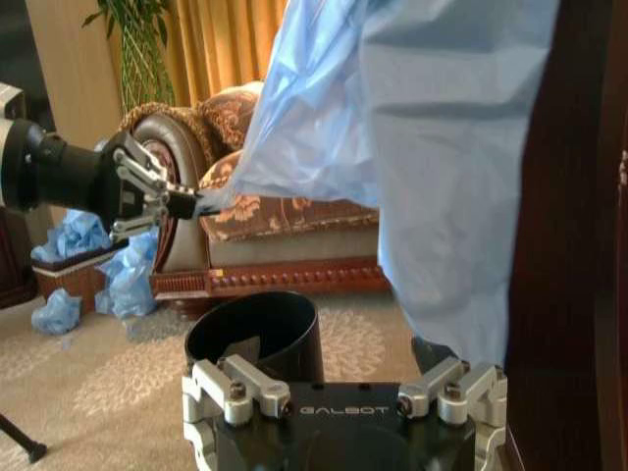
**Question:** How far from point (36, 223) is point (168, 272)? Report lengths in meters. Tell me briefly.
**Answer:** Point (168, 272) and point (36, 223) are 1.411 m apart.

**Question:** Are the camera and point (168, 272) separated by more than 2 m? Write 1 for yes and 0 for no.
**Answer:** 0

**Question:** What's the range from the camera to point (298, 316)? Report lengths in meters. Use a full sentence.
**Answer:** Seen from the camera, point (298, 316) lies at a depth of 0.614 m.

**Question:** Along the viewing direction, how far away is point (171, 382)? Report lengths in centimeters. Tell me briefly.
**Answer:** The distance between the lens and point (171, 382) is 92.9 cm.

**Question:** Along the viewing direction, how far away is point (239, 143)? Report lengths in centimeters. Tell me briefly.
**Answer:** The z-distance from the camera to point (239, 143) is 113.7 cm.

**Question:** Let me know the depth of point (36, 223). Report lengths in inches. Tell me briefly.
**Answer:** Point (36, 223) has a depth from the camera of 77.6 in.

